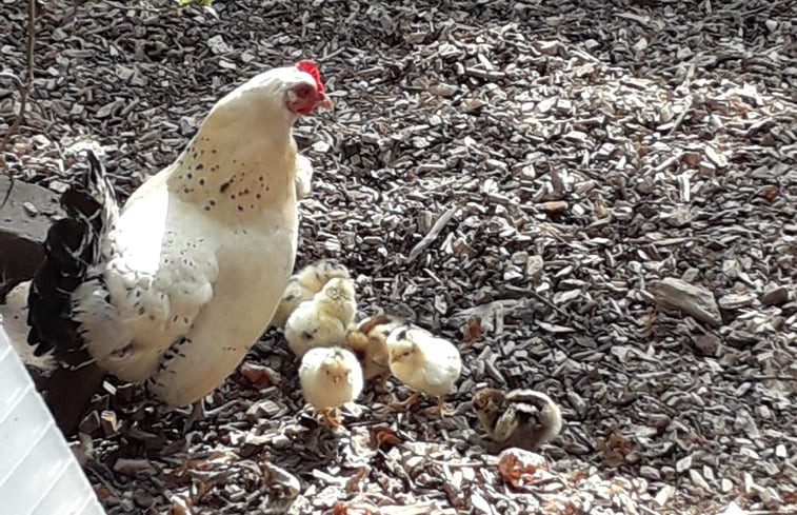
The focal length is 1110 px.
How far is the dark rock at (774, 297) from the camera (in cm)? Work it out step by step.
Edge pixels: (760, 301), (789, 291)
True span ≈ 8.4 cm
Span in pixels = √((789 − 760)² + (301 − 291)²) = 31 px
Distance from the camera = focal length × true span / span in pixels = 1110 × 8.4 / 31 = 300.8 cm
